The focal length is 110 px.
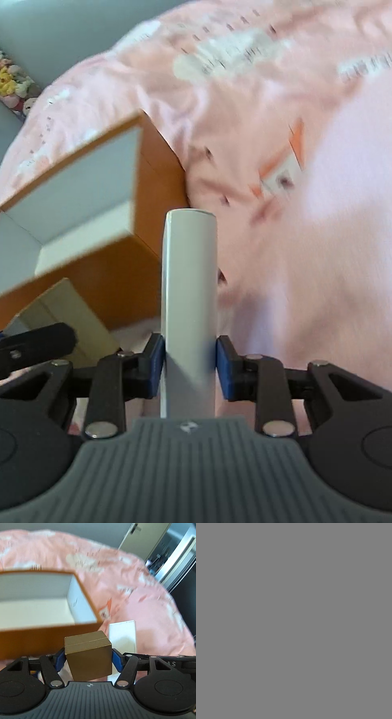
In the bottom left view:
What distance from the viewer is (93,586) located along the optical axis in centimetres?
45.9

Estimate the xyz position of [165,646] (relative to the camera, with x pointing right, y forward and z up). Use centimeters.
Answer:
(19.7, 27.9, -7.1)

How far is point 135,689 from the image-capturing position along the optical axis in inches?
2.10

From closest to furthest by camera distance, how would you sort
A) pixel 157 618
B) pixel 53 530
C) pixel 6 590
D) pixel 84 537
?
1. pixel 6 590
2. pixel 157 618
3. pixel 53 530
4. pixel 84 537

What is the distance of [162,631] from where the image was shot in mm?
308

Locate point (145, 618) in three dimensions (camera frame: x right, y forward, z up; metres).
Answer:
(0.156, 0.344, 0.007)

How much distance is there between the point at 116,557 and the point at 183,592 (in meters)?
1.485

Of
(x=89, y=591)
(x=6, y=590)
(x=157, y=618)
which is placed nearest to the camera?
(x=6, y=590)

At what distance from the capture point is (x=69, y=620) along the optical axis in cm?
34.4

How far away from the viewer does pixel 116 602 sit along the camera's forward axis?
47.3 centimetres

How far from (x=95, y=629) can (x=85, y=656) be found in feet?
0.402

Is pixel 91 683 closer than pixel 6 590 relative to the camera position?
Yes

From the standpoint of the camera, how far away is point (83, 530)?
4.677 feet

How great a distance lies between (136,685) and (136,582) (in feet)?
2.511

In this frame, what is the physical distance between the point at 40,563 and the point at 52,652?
0.355 meters

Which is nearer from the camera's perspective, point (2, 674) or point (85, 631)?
point (2, 674)

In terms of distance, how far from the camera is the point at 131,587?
24.90 inches

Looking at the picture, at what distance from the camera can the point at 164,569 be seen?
2.698 metres

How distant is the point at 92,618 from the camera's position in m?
0.254

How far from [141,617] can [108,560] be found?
0.579 m

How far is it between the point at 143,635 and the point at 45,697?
0.312 meters

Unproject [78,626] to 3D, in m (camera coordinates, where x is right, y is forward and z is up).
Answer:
(-0.035, 0.205, -0.009)
